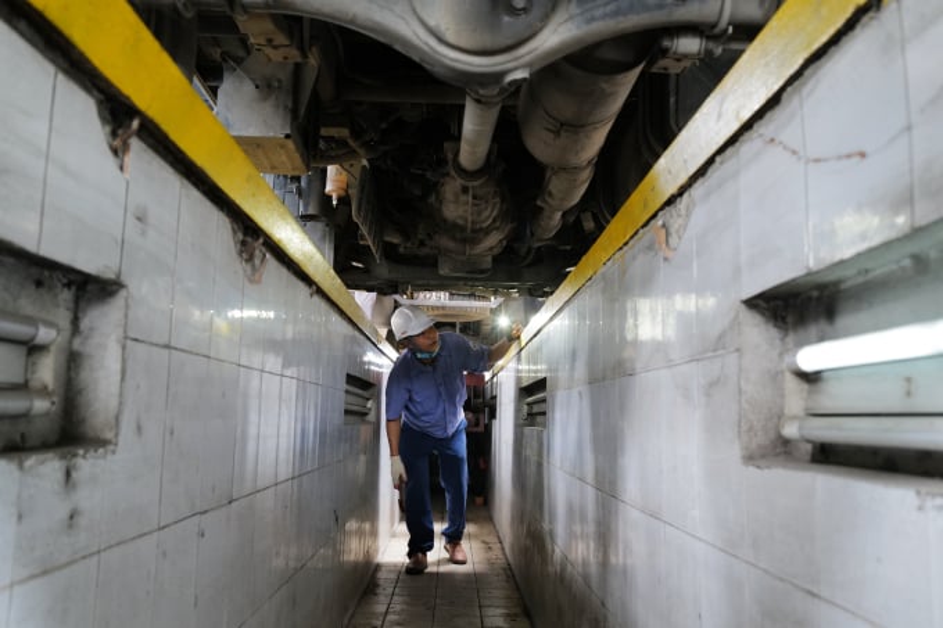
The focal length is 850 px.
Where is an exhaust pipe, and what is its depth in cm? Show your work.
Location: (569, 131)
Edge pixels: (538, 240), (585, 68)
Size in pixels = sqrt((585 - 538)^2 + (240 - 68)^2) = 178 px
Physical size: about 69.4 cm
Depth = focal length * physical size / size in pixels = 850 * 69.4 / 178 = 331.4 cm
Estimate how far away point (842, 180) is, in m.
2.095
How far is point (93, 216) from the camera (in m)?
2.194
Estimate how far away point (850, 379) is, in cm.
217.6
